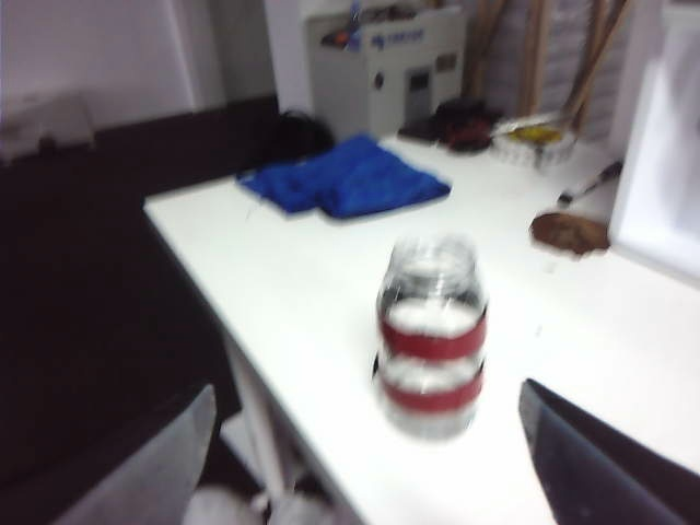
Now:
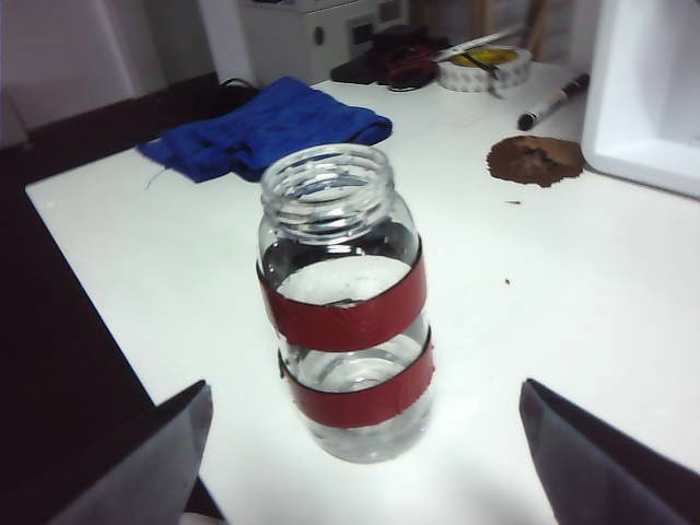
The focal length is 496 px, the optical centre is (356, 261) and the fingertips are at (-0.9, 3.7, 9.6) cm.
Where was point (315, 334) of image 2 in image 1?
[411, 351]
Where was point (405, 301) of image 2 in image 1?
[471, 340]
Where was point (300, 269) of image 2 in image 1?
[406, 307]
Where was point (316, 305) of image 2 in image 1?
[415, 333]
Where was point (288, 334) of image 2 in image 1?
[390, 348]
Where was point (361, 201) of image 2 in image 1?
[453, 272]
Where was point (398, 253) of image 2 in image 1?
[470, 308]
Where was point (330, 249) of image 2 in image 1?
[428, 298]
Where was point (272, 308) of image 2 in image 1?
[383, 330]
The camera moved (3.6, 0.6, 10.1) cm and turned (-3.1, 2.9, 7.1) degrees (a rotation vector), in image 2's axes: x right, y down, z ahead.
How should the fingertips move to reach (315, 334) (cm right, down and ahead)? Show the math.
Same point in image 1: (411, 351)
Lens distortion: small
With the camera's turn undone = (411, 351) rotated by (3.1, -2.9, -7.1) degrees = (394, 317)
Parallax in x = 394 − 315 = 79 px
Pixels from centre = 394 − 356 = 38 px
Depth = (focal length × move right − pixels from centre × move ahead) / parallax = (496 × 3.6 − 38 × 10.1) / 79 = (1785.6 − 383.8) / 79 = 1401.8 / 79 = 17.7 cm
Right of the camera = (x − centre x) × depth / focal length = (315 − 356) × 17.7 / 496 = -1.5 cm
Down from the camera = (y − centre y) × depth / focal length = (334 − 261) × 17.7 / 496 = 2.6 cm
From the fingertips = (right, down, depth) − fingertips = (-1.5, 2.6, 17.7) − (-0.9, 3.7, 9.6) = (-0.6, -1.1, 8.1) cm
Would closing now pinch that exact spot? no
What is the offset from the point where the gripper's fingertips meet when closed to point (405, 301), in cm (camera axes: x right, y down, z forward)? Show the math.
Same point in image 1: (471, 340)
Lens distortion: small
With the camera's turn undone = (471, 340) rotated by (3.1, -2.9, -7.1) degrees = (451, 299)
Parallax in x = 451 − 405 = 46 px
Pixels from centre = 451 − 356 = 95 px
Depth = (focal length × move right − pixels from centre × move ahead) / parallax = (496 × 3.6 − 95 × 10.1) / 46 = (1785.6 − 959.5) / 46 = 826.1 / 46 = 18.0 cm
Right of the camera = (x − centre x) × depth / focal length = (405 − 356) × 18.0 / 496 = 1.8 cm
Down from the camera = (y − centre y) × depth / focal length = (301 − 261) × 18.0 / 496 = 1.5 cm
From the fingertips = (right, down, depth) − fingertips = (1.8, 1.5, 18.0) − (-0.9, 3.7, 9.6) = (2.7, -2.2, 8.4) cm
Would closing now pinch that exact spot? no
